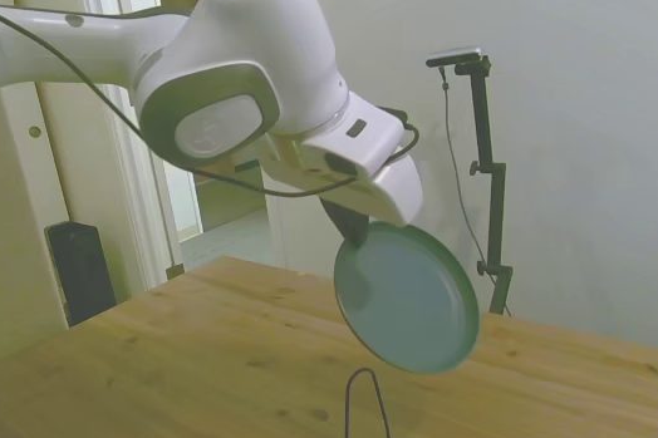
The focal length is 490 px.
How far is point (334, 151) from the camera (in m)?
0.430
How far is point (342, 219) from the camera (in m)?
0.573
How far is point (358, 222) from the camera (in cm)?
56.4
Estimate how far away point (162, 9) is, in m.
0.462
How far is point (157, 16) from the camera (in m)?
0.451
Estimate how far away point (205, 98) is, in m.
0.365
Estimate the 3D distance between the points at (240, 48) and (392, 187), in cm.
17.8
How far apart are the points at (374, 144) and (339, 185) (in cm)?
8.3
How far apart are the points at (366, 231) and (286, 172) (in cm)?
12.4
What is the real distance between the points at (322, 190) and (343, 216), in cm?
5.1
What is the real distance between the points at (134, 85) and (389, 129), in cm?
21.9
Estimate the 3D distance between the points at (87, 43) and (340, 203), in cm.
29.4
